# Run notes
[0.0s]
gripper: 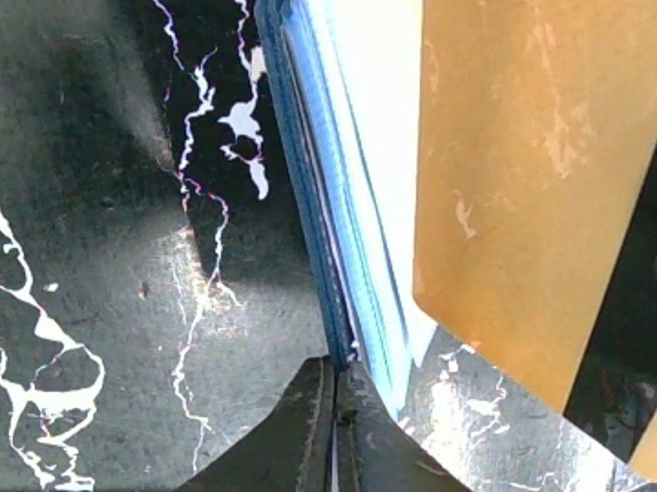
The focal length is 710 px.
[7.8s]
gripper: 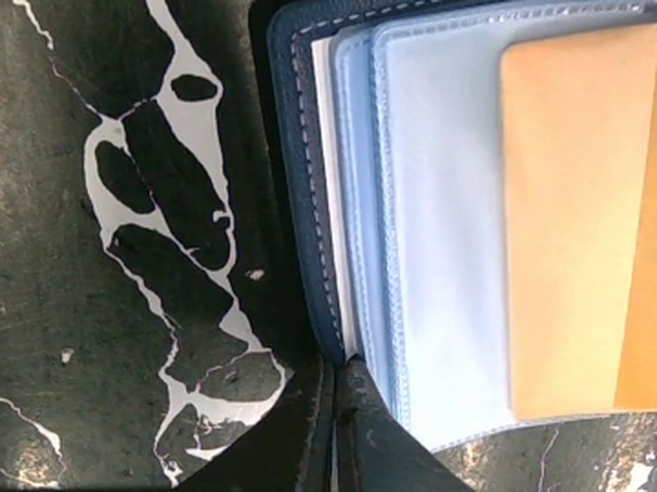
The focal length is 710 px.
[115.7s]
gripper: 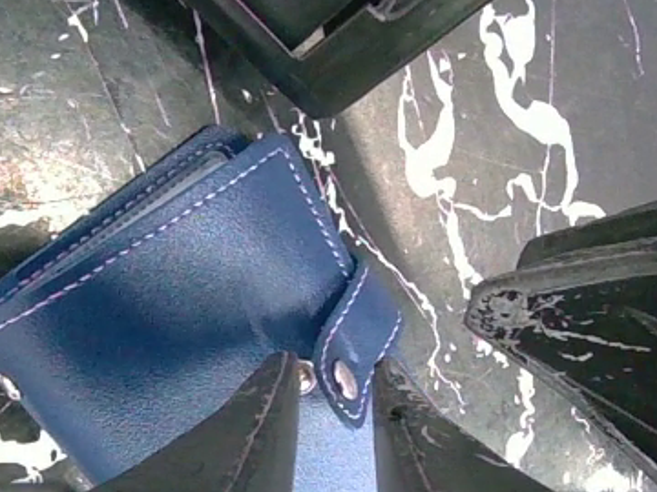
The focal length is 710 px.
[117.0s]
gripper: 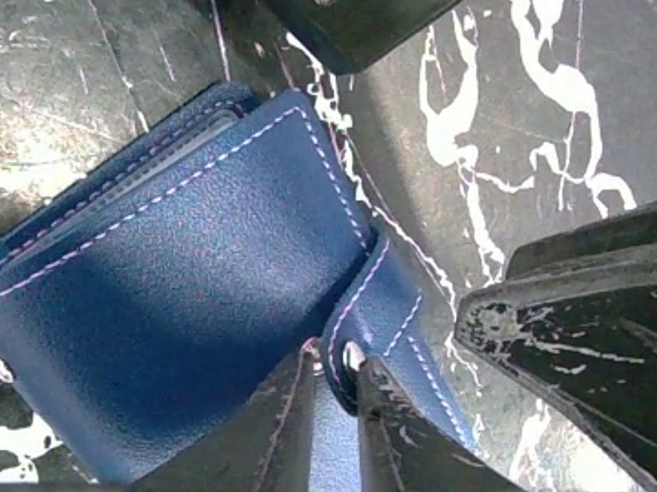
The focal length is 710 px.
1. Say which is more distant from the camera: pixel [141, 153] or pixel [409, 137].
That would be pixel [409, 137].
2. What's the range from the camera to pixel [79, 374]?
Estimated at 12.7 cm.
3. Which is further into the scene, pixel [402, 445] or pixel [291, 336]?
My answer is pixel [291, 336].
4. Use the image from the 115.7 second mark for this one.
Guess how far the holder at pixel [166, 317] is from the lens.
14.7 cm or so.
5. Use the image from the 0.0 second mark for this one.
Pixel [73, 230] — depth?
I'd estimate 17.7 cm.
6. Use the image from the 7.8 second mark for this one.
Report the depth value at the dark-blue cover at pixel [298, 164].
About 12.2 cm.
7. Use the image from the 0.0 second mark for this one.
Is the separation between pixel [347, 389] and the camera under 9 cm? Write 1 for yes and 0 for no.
0
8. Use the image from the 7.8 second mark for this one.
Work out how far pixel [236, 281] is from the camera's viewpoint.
That's 13.8 cm.
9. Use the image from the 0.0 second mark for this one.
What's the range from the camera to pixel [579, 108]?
9.6 cm from the camera.
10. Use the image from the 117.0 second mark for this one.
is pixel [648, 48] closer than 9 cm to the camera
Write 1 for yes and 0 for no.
0
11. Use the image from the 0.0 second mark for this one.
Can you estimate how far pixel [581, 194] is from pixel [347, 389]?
I'd say 5.1 cm.
